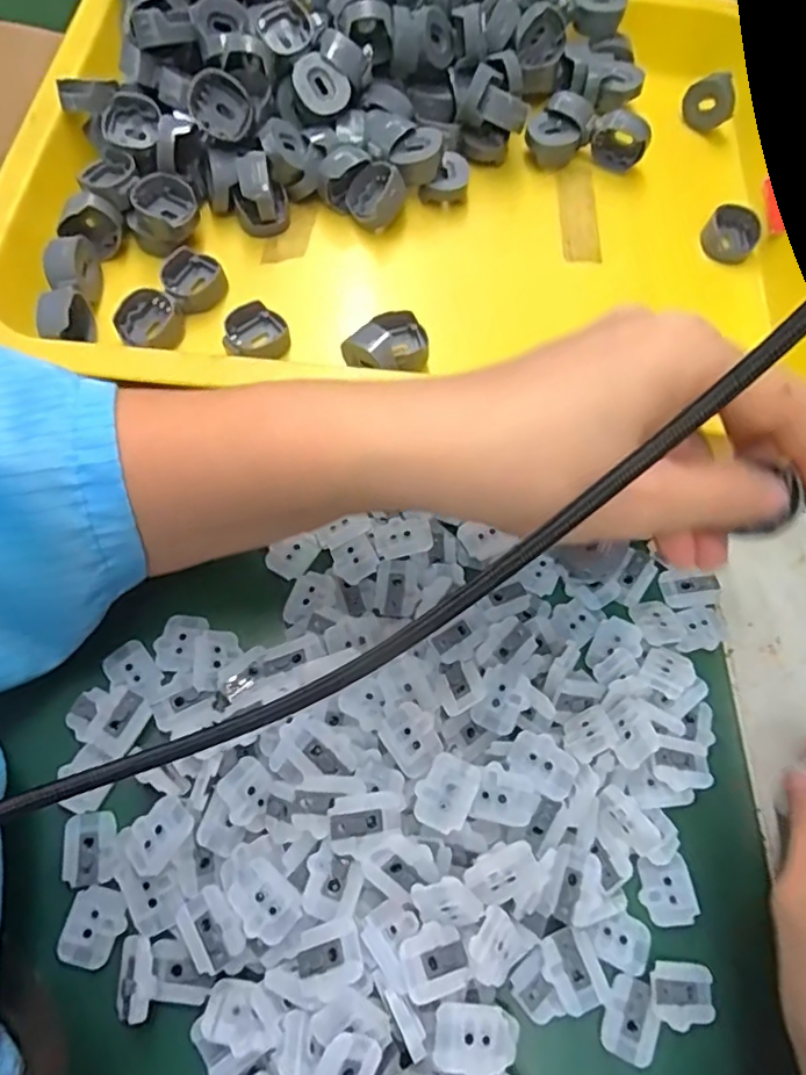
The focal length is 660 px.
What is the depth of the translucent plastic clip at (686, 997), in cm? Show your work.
Opposite edges: (682, 962), (682, 1033)
True size ≈ 2.2 cm
Size in pixels = 1033 − 962 = 71 px
Distance from the camera = focal length × true size / size in pixels = 660 × 2.2 / 71 = 20.5 cm
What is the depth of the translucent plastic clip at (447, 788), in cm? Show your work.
Opposite edges: (461, 759), (429, 827)
True size ≈ 2.3 cm
Size in pixels = √((461 − 429)² + (827 − 759)²) = 75 px
Distance from the camera = focal length × true size / size in pixels = 660 × 2.3 / 75 = 20.2 cm
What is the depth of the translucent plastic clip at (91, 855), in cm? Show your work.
Opposite edges: (90, 812), (85, 887)
True size ≈ 2.5 cm
Size in pixels = √((90 − 85)² + (887 − 812)²) = 75 px
Distance from the camera = focal length × true size / size in pixels = 660 × 2.5 / 75 = 22.0 cm
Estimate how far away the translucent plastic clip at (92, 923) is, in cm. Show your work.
Opposite edges: (110, 887), (78, 968)
True size ≈ 2.7 cm
Size in pixels = √((110 − 78)² + (968 − 887)²) = 87 px
Distance from the camera = focal length × true size / size in pixels = 660 × 2.7 / 87 = 20.5 cm
